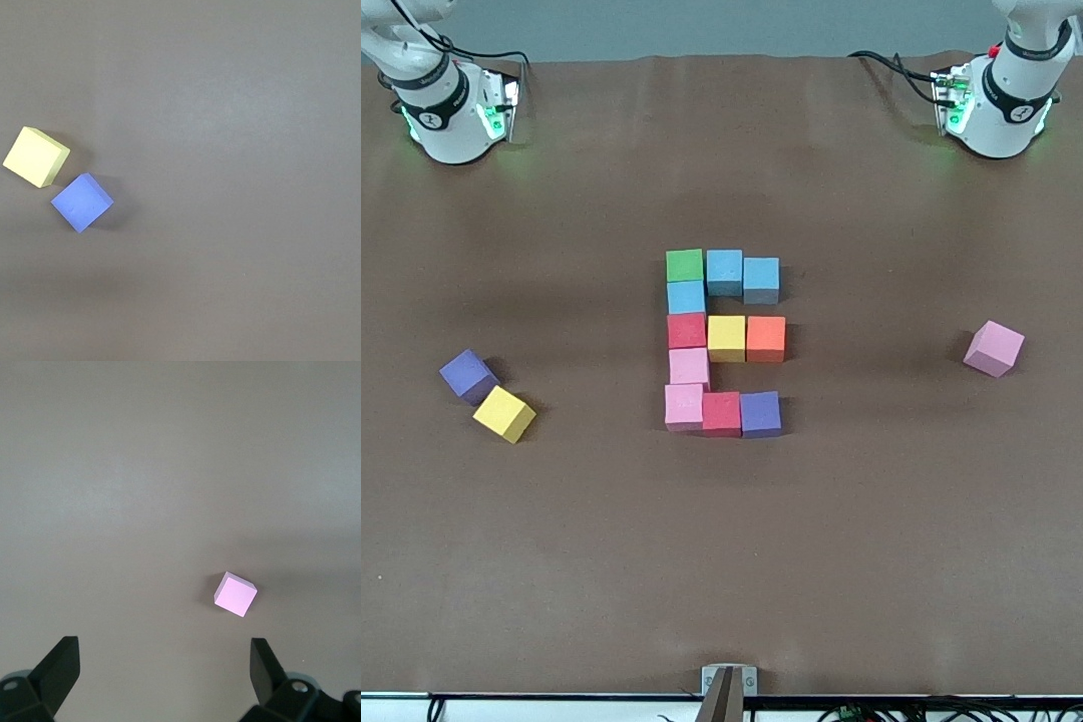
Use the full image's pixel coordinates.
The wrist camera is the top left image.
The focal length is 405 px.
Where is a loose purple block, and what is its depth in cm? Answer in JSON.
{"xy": [82, 201], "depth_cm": 56.7}
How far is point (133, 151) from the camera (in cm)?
61.3
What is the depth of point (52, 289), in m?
0.655
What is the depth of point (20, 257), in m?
0.644
